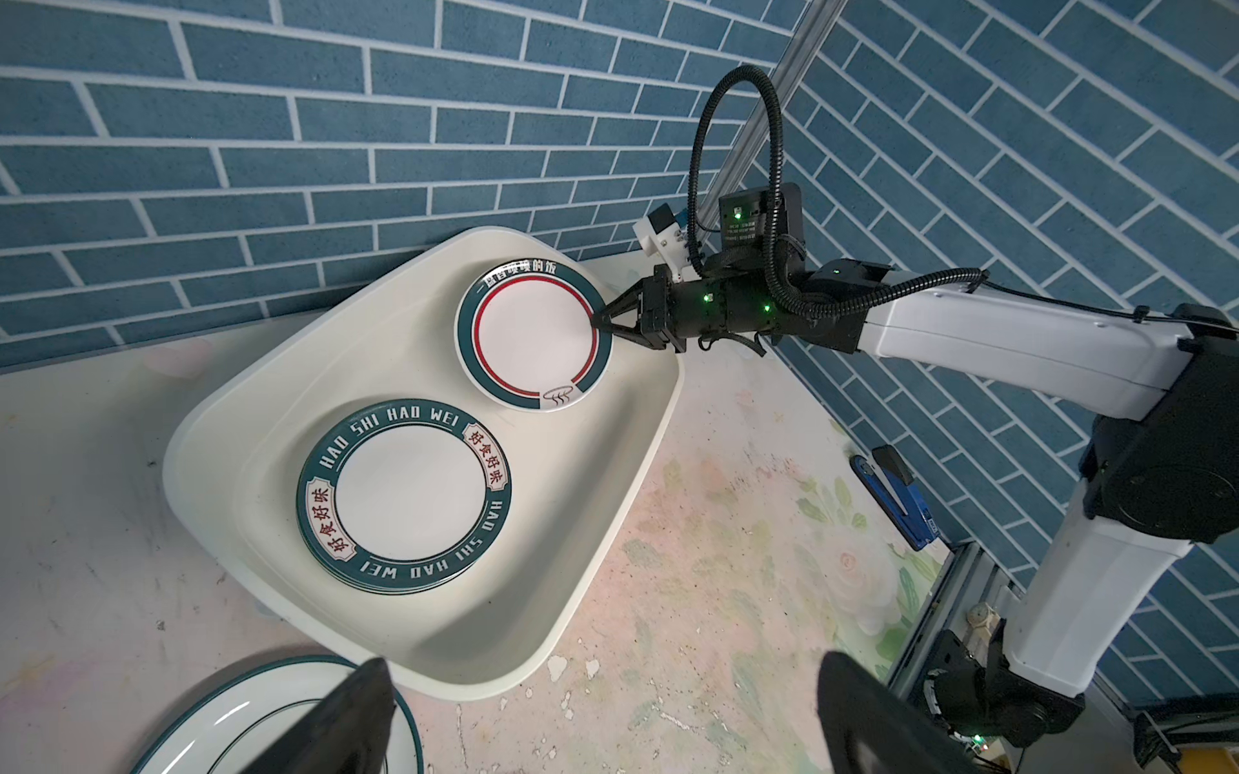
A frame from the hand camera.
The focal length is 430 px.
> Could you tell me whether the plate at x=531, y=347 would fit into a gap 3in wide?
no
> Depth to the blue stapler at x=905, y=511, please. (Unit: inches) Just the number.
26.3
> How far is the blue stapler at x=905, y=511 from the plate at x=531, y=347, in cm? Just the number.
61.2
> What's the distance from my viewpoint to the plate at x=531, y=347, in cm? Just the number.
50.6
